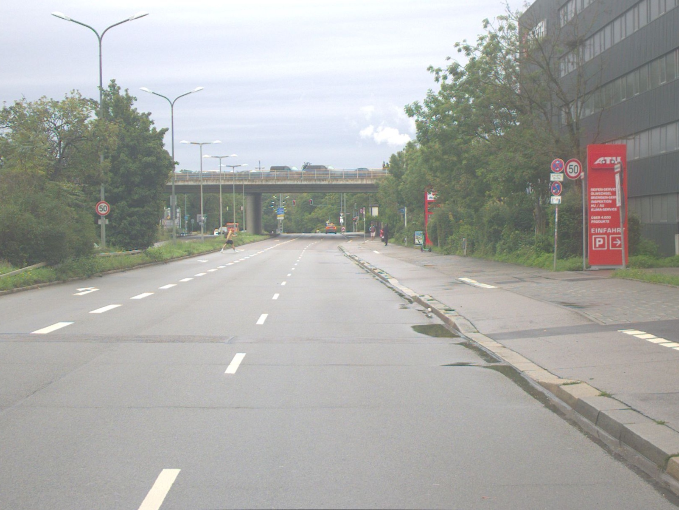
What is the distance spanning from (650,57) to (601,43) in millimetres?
2028

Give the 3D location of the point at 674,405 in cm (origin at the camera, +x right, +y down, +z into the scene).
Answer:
(264, 118, 1151)

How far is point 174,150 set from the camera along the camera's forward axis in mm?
65728

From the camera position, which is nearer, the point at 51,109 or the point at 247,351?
the point at 247,351

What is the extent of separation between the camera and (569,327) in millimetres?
21065

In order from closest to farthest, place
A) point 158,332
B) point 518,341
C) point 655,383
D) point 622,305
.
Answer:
point 655,383 → point 518,341 → point 158,332 → point 622,305

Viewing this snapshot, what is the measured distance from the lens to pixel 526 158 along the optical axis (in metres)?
52.8

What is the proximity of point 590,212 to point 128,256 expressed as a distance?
19.1 meters

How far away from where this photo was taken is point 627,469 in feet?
30.9

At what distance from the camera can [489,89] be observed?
55.6 m

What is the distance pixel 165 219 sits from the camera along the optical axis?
66267 mm

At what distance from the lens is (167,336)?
20585 millimetres

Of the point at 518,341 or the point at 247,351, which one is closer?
the point at 247,351

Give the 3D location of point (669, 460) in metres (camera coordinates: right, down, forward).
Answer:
(2.12, 1.31, 9.38)

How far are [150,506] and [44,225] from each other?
112 ft

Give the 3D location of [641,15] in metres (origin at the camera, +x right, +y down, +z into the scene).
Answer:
(10.74, -8.43, 51.76)

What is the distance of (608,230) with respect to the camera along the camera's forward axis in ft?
136

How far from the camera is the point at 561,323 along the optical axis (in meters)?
22.1

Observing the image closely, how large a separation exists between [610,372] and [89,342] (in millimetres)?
7653

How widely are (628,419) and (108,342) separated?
1020 centimetres

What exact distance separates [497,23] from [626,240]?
1576 cm

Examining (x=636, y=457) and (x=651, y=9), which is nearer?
(x=636, y=457)

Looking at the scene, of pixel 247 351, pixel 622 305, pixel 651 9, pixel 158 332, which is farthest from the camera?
pixel 651 9
